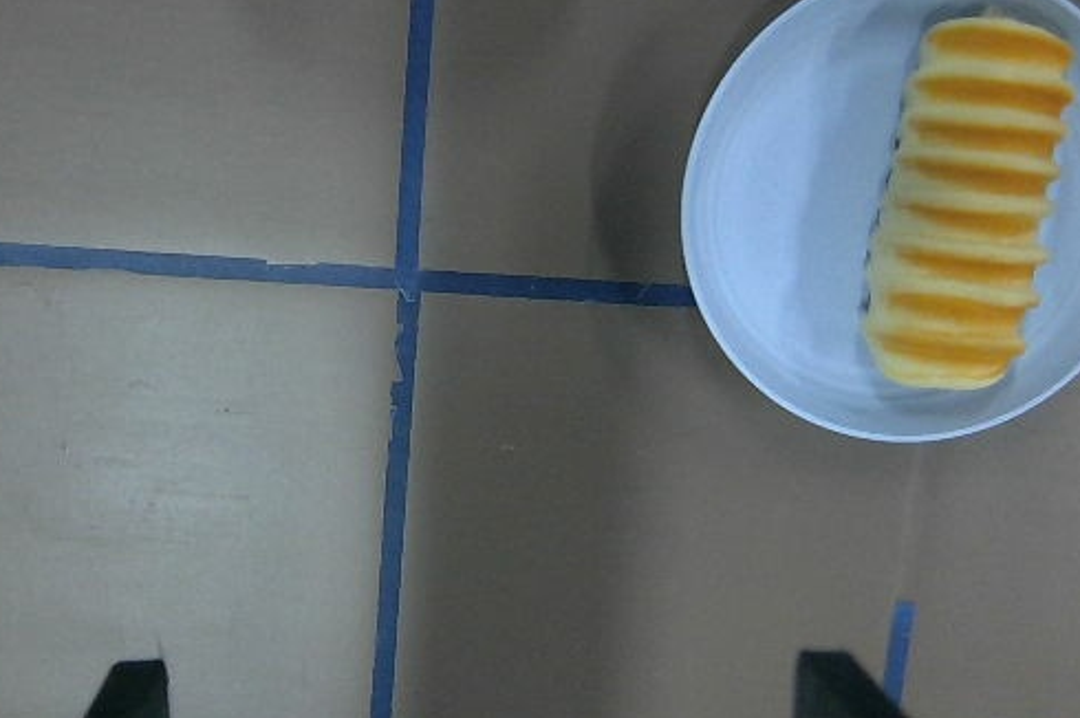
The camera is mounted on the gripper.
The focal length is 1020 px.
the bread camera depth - 16 inches
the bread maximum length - 6 inches
